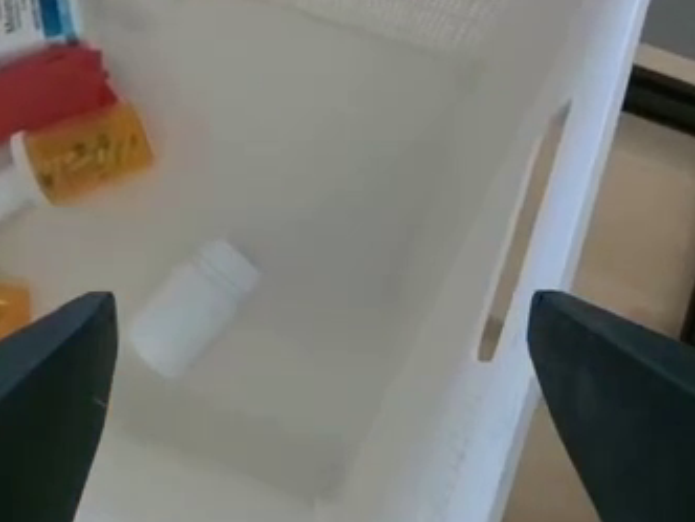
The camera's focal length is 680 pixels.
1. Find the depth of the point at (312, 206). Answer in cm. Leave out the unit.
37.0
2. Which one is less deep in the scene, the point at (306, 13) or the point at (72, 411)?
point at (72, 411)
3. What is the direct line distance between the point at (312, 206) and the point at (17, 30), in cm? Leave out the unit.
18.4
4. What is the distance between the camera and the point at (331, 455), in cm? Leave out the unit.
35.2
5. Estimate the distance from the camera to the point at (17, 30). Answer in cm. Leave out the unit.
33.8
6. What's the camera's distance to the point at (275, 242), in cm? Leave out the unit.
36.7
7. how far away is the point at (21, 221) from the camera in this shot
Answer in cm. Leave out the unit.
36.4
